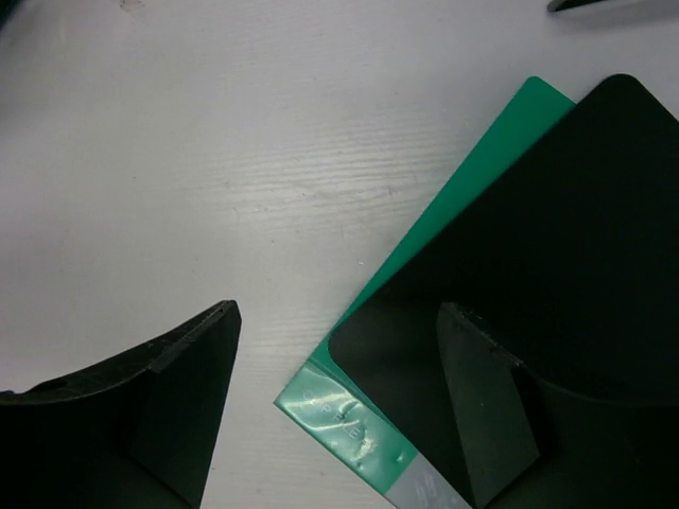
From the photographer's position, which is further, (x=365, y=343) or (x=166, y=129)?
(x=166, y=129)

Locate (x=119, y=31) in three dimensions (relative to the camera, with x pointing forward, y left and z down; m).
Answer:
(0.269, 0.141, -0.144)

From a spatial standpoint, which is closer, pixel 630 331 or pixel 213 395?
pixel 213 395

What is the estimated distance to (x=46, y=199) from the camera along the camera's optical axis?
0.293 metres

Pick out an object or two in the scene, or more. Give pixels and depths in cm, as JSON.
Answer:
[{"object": "green folder", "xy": [467, 202], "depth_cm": 22.8}]

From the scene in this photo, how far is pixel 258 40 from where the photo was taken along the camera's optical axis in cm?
25.2

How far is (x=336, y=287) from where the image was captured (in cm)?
25.7

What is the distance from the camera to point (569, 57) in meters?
0.219

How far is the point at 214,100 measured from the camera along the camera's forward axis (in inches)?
10.27

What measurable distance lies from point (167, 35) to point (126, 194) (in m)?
0.106

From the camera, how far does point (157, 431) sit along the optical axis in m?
0.086

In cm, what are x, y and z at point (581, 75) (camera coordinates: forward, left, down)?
(21.8, -13.0, -9.4)

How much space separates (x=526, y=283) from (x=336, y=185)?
0.120 m

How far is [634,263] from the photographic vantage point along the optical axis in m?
0.217

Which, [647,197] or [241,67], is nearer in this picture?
[647,197]

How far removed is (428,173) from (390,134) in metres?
0.031

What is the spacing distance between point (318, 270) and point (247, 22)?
15.7cm

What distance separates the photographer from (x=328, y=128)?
24.8 centimetres
